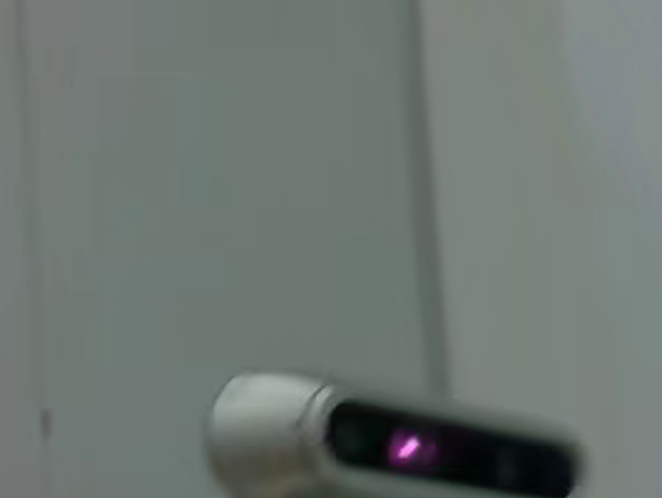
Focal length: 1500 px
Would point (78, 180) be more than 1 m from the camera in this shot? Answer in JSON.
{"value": true}
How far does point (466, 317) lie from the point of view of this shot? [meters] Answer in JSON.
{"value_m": 1.3}
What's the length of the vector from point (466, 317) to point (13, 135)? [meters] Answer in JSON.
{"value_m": 0.4}
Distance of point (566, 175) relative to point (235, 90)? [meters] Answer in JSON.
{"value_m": 0.4}
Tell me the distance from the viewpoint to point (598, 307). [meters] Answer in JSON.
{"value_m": 1.0}
